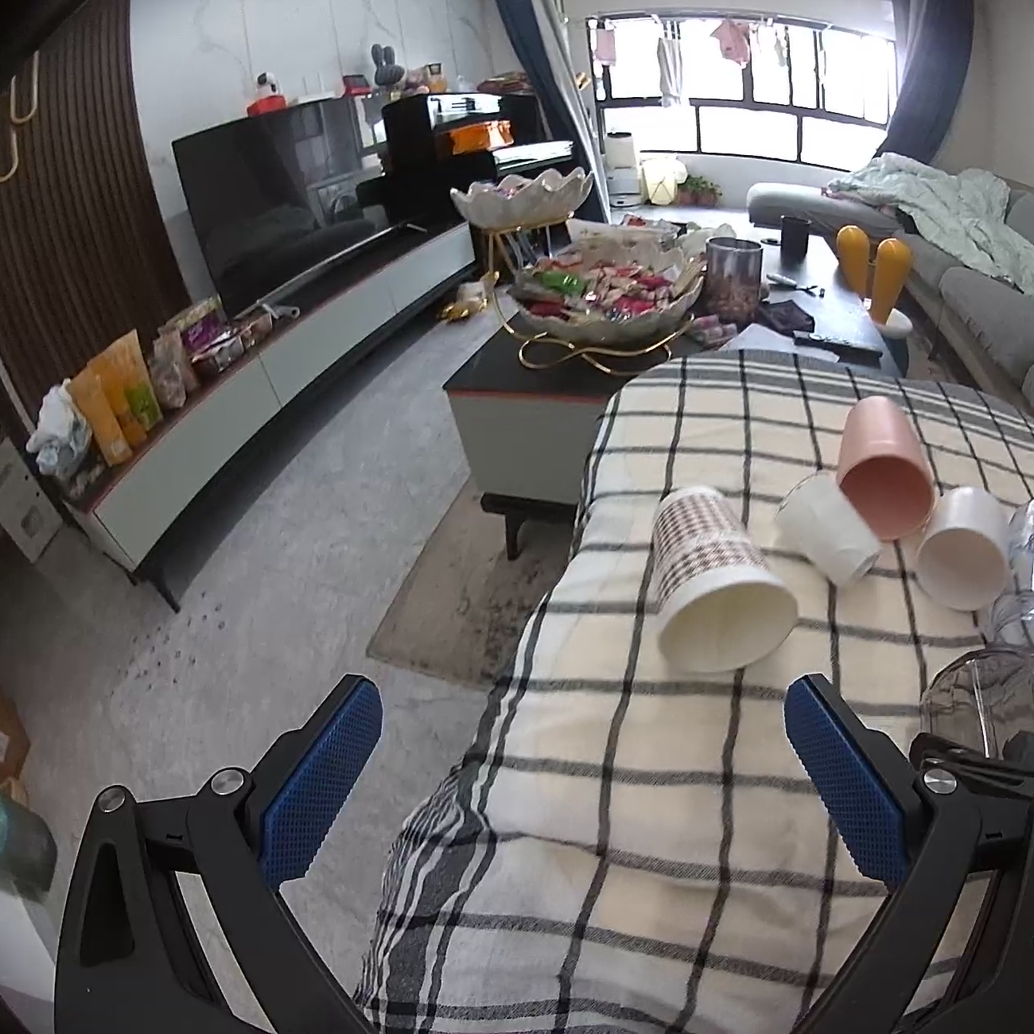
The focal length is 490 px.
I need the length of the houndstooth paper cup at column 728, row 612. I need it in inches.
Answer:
about 3.9 in
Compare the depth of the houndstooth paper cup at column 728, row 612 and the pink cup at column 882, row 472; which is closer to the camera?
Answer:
the houndstooth paper cup
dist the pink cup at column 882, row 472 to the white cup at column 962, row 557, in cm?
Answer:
about 8.0 cm
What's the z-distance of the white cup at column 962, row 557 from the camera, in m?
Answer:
about 0.242 m
